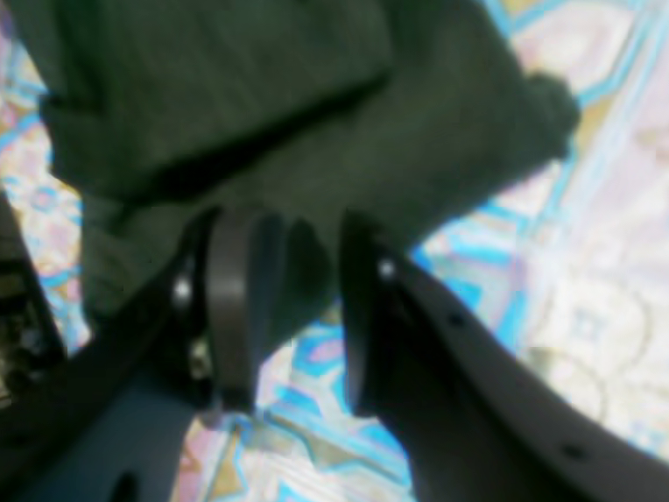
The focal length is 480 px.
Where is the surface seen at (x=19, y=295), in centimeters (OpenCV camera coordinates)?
(-79.7, 11.3, 114.1)

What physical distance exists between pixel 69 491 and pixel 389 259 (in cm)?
6.6

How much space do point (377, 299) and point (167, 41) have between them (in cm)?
15.1

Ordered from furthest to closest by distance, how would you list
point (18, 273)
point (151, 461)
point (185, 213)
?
point (18, 273)
point (185, 213)
point (151, 461)

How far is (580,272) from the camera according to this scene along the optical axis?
0.522 ft

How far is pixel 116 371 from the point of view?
68 mm

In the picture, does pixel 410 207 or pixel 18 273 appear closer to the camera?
pixel 410 207

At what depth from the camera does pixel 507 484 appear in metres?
0.06

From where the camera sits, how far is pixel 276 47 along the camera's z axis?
0.18 m

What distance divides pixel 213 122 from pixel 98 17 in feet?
0.26

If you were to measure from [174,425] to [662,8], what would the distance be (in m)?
0.17

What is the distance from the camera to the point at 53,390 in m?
0.06

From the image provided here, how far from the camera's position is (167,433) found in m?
0.08

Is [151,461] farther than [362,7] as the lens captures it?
No

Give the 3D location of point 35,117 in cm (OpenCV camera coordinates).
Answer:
(-14.6, -6.5, 22.5)

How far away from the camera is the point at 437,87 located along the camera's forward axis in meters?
0.16

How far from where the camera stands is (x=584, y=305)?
15.9 centimetres

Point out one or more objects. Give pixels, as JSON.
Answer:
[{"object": "T-shirt", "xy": [258, 60]}]
